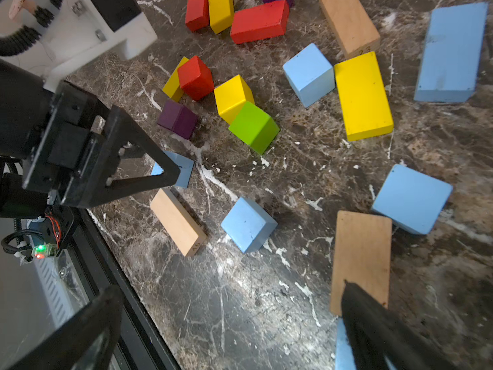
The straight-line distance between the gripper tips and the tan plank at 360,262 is 8.9 cm.
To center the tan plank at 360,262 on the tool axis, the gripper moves 7.8 cm to the right and 2.1 cm down.
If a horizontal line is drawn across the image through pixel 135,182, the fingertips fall below it.
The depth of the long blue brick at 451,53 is 15.1 cm.
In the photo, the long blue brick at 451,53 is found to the right of the gripper.
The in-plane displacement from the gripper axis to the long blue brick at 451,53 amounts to 14.7 cm to the right and 8.5 cm up.
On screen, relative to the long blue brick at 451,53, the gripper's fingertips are lower.
